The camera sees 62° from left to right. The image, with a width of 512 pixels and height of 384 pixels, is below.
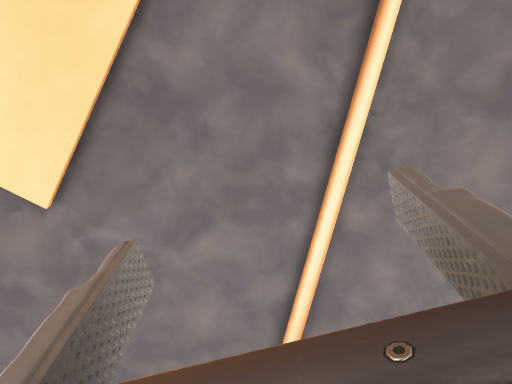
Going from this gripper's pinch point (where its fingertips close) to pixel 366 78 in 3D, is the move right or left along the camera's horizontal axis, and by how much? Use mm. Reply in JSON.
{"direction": "right", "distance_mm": 82}

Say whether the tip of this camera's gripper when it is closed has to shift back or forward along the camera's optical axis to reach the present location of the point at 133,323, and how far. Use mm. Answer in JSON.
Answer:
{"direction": "back", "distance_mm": 24}

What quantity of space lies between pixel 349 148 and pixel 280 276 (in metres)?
0.136

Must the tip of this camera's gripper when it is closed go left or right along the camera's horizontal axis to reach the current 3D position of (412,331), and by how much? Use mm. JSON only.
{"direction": "right", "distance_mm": 20}

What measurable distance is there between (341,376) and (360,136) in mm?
301

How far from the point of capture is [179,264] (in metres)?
0.394

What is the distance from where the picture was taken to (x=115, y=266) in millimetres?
162

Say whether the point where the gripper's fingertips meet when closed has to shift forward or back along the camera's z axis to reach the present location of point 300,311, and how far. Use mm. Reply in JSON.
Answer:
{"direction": "forward", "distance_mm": 204}

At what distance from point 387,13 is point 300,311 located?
0.260 metres

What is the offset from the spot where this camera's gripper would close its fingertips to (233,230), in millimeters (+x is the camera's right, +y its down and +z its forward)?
(-25, 18, 198)

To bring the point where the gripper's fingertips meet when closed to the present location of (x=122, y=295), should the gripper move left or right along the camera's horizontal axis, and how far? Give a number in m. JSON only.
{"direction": "left", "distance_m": 0.054}

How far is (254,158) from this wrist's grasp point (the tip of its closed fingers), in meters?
0.185

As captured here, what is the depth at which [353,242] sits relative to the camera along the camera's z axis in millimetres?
386

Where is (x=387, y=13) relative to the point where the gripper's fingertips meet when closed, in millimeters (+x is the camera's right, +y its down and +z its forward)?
(94, -150, 131)

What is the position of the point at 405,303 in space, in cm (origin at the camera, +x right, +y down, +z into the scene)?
(14.2, 10.6, 40.3)

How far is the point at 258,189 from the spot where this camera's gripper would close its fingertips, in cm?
18.8

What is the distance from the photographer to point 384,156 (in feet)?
1.190

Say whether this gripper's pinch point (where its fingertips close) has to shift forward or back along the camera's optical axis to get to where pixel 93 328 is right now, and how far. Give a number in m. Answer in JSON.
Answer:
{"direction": "back", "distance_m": 0.053}

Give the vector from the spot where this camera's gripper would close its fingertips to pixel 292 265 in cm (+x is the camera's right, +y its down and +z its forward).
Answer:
(3.0, 5.1, 20.8)
